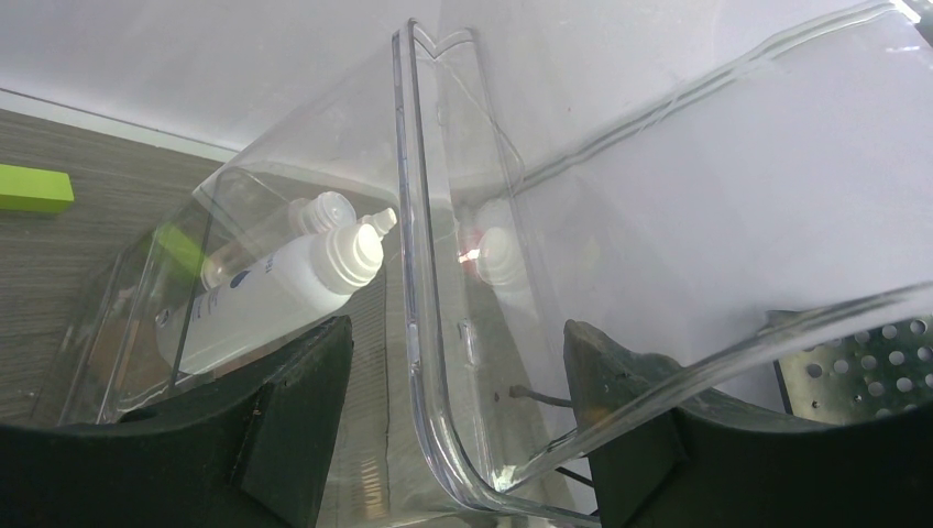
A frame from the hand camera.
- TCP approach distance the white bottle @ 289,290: 6.5 cm
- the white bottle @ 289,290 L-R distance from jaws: left: 8.8 cm
